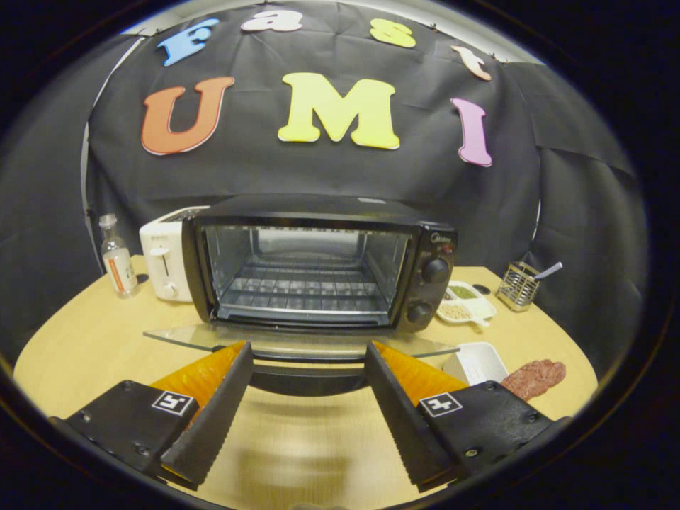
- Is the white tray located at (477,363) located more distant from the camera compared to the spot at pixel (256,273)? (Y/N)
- N
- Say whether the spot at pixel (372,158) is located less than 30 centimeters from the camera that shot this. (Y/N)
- N
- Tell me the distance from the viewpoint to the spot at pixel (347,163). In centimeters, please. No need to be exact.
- 59 centimeters
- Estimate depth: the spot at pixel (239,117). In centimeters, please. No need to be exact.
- 48 centimeters
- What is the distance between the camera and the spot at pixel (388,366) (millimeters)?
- 112 millimeters
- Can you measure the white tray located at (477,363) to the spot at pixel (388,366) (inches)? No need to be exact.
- 10 inches
